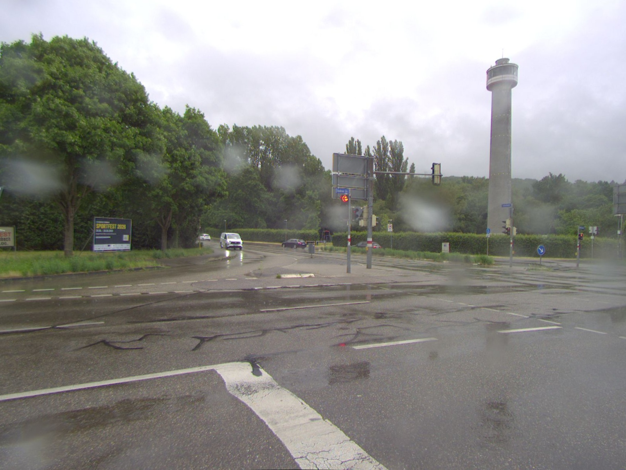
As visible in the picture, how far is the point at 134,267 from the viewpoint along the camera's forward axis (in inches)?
697

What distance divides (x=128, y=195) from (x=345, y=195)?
1719 cm

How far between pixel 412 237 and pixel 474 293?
4407 cm

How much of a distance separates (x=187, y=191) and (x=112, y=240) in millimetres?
6107

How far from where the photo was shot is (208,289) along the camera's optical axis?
1114cm

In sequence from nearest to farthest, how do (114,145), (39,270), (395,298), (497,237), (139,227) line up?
(395,298) < (39,270) < (114,145) < (139,227) < (497,237)

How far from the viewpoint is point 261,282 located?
41.9ft

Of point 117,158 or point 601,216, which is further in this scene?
point 601,216

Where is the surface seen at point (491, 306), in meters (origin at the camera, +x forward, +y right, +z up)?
(8.88, 4.04, -1.55)

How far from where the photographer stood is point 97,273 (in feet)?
51.6

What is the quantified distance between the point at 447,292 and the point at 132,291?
880 centimetres

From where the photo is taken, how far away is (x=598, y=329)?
6.89 m

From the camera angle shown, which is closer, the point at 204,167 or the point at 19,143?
the point at 19,143

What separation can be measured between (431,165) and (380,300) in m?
16.9

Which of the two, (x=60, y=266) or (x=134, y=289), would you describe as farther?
(x=60, y=266)

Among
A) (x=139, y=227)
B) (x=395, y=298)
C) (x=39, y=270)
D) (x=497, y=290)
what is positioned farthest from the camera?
(x=139, y=227)

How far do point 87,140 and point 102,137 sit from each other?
0.69m

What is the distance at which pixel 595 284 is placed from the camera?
47.0 feet

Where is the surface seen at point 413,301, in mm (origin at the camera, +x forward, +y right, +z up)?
(9660, 2478, -1582)

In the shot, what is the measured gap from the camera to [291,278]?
1386 cm

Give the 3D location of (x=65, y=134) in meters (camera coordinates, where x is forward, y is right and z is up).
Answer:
(17.00, -11.16, 4.33)

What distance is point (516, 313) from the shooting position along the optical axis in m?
8.19

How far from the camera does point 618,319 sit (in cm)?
792
